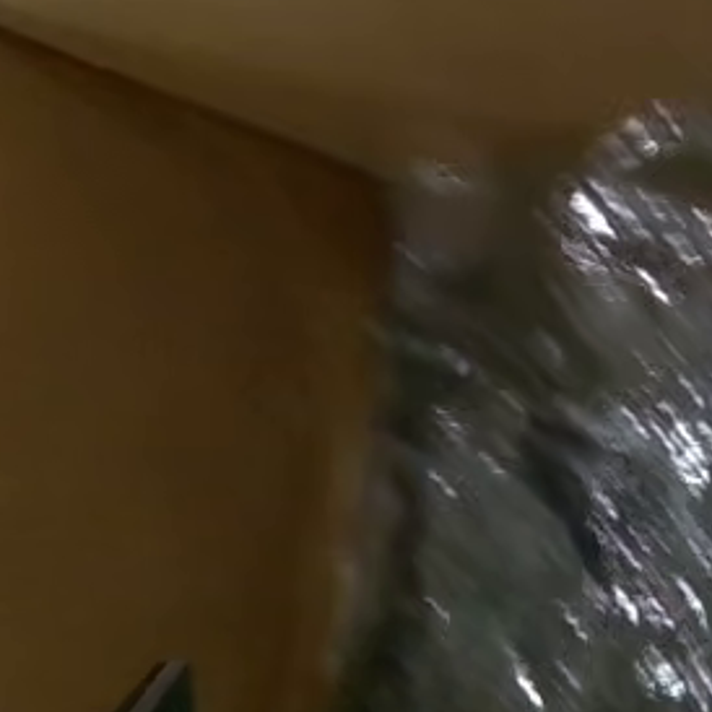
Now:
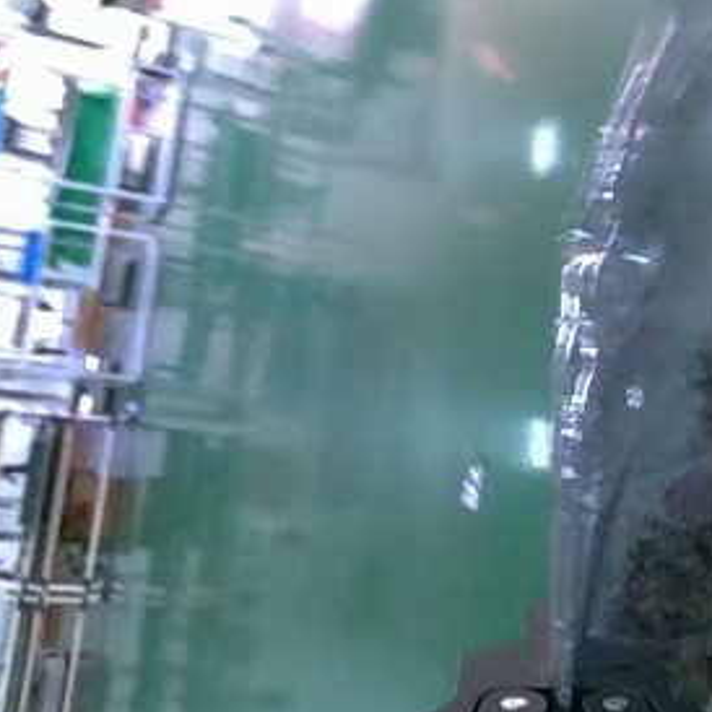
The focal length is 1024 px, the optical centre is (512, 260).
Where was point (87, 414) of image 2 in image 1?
out of view
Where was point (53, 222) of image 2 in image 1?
out of view
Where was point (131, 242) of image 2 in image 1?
out of view
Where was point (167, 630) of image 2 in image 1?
out of view
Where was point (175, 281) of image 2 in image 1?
out of view
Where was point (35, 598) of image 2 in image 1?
out of view
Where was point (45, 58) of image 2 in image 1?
out of view
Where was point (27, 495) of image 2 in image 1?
out of view
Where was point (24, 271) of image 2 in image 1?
out of view
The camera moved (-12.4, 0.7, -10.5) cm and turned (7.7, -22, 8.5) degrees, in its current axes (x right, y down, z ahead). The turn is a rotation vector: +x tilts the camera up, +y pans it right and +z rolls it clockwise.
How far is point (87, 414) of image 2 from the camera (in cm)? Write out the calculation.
In image 1: out of view, so can't triangulate
Estimated depth ~ 597.6 cm
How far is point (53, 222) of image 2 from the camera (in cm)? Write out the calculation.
In image 1: out of view, so can't triangulate
Estimated depth ~ 594.1 cm
